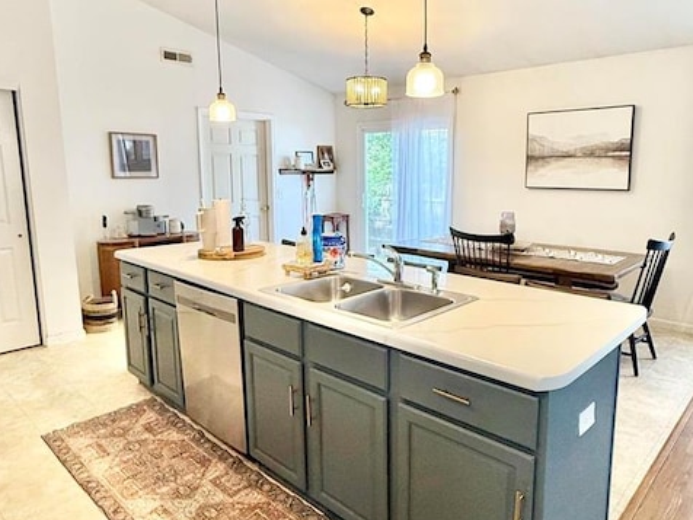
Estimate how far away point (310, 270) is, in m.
2.390
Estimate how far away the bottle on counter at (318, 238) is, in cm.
249.0
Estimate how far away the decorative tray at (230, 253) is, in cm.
284.8
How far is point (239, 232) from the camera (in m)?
2.922
